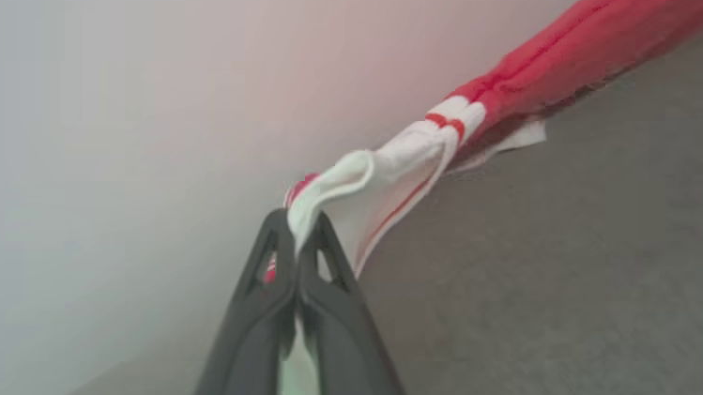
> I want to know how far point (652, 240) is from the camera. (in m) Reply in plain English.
Roughly 0.217 m from the viewpoint.
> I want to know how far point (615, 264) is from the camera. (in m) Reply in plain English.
Roughly 0.214 m from the viewpoint.
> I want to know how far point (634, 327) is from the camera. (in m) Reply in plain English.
Roughly 0.195 m from the viewpoint.
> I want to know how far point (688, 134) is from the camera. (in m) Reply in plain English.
Roughly 0.251 m from the viewpoint.
